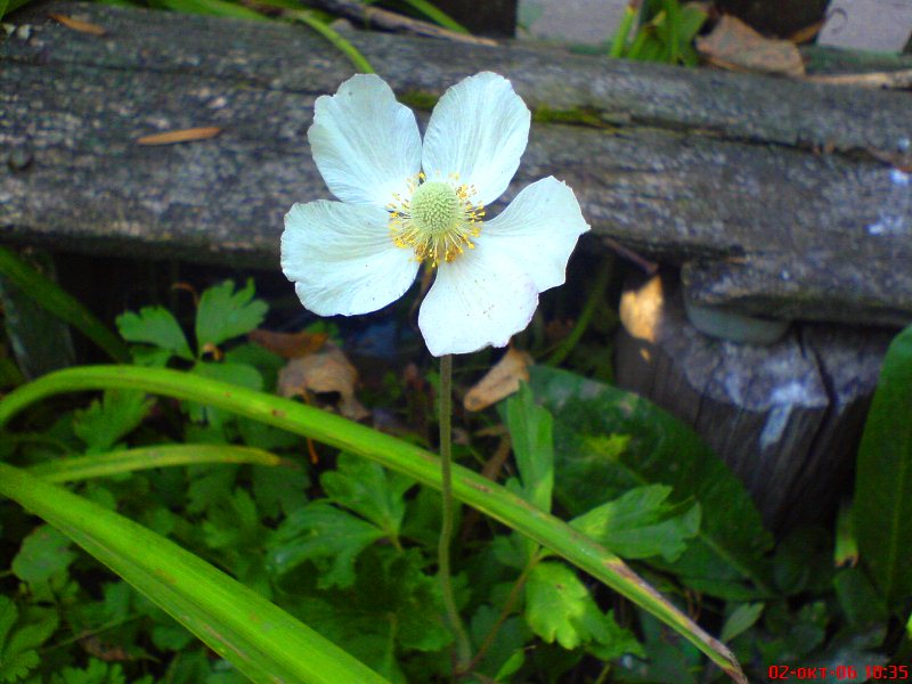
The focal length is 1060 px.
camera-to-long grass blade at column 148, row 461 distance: 11.1 inches.
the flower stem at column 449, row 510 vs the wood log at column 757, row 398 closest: The flower stem.
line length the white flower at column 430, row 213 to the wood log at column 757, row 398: 5.2 inches.
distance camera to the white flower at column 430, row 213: 8.1 inches.
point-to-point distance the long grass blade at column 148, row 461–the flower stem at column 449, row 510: 3.9 inches.
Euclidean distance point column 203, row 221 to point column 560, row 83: 4.3 inches.
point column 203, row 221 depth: 11.1 inches.
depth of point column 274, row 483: 11.6 inches.
